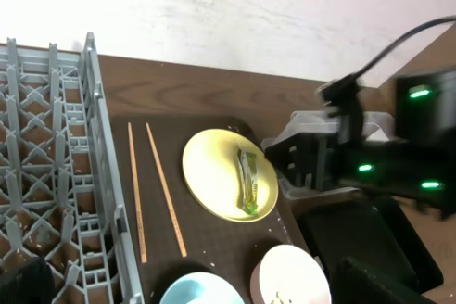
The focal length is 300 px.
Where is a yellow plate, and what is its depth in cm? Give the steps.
Location: (209, 156)
Edges: (191, 138), (267, 213)
Apparent span = √((267 − 191)² + (213 − 138)²) = 107 px
Physical span ≈ 18.5 cm
Depth = focal length × physical span / apparent span = 300 × 18.5 / 107 = 51.9 cm
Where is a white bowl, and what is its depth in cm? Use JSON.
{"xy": [288, 268], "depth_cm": 46.0}
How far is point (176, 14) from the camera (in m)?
0.56
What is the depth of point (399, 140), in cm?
29.2
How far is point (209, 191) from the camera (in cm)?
50.5
